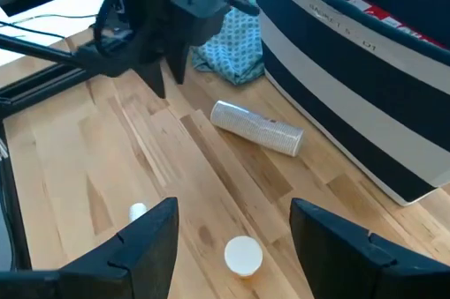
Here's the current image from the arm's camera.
- The white-capped bottle at <242, 256> — how wide is it in reality? Use cm.
- Approximately 4.6 cm.
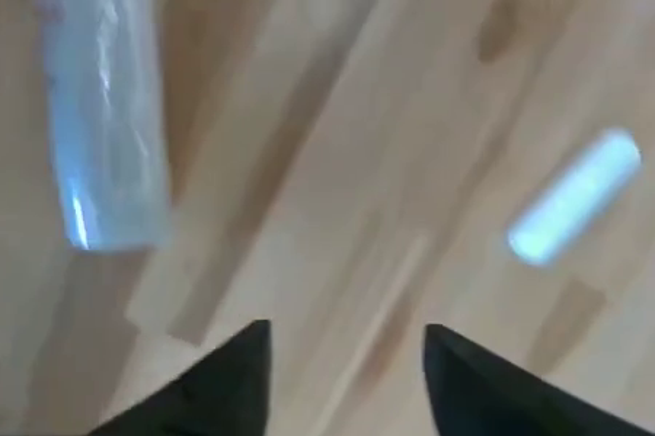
- The small white tube at <577, 196> — how wide is it in reality? Use cm.
- Approximately 3.2 cm.
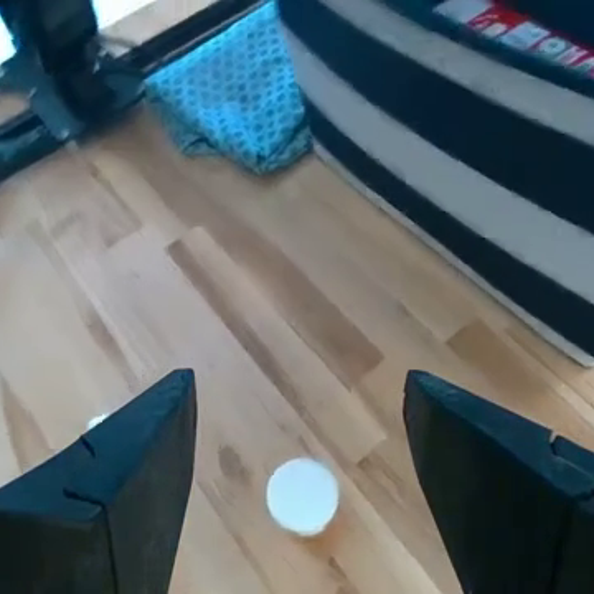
- The small white bottle at <301, 497> — how wide is it in reality? Use cm.
- Approximately 4.6 cm.
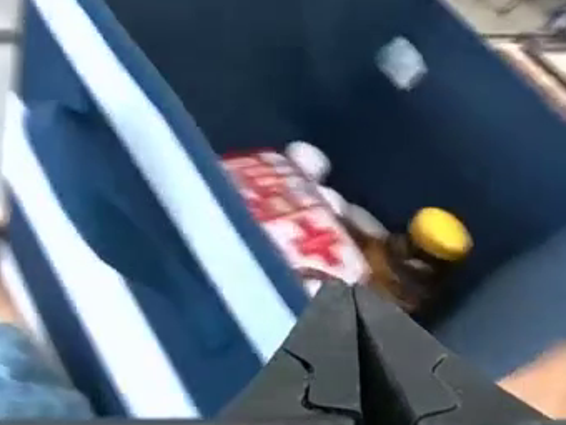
- The yellow cap at <440, 230> — how wide is it in reality? Use cm.
- Approximately 5.8 cm.
